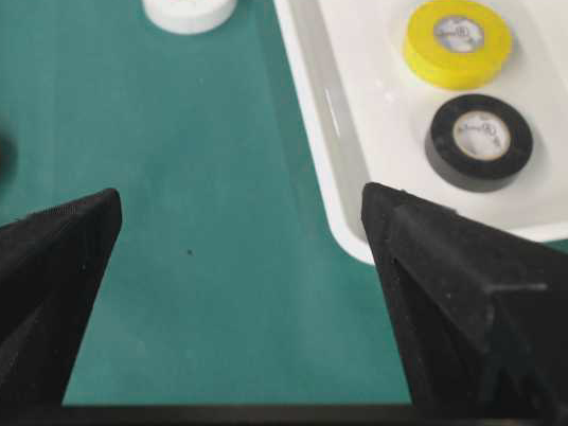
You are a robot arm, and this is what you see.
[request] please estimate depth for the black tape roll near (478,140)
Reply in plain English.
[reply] The depth is 455 millimetres.
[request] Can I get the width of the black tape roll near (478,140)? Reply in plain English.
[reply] Probably around 63 millimetres.
